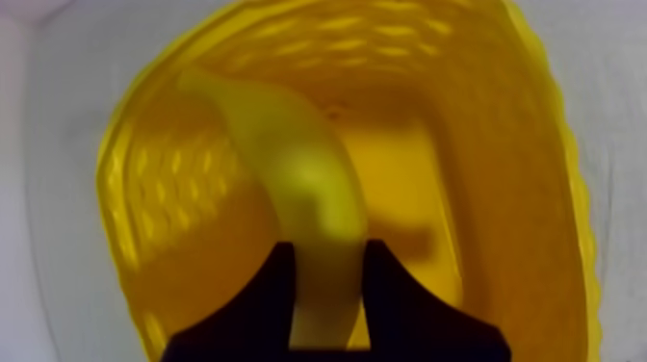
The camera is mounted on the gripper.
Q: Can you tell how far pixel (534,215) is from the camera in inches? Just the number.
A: 5.4
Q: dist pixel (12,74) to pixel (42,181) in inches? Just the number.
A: 6.5
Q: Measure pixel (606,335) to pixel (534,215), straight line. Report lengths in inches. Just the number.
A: 6.3
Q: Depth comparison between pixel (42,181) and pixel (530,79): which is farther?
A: pixel (42,181)
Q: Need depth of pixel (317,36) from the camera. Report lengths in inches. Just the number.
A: 6.6
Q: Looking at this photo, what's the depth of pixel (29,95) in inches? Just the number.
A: 12.5
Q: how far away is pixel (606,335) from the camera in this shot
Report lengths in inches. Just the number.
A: 7.6
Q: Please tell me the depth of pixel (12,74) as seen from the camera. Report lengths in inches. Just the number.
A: 13.0
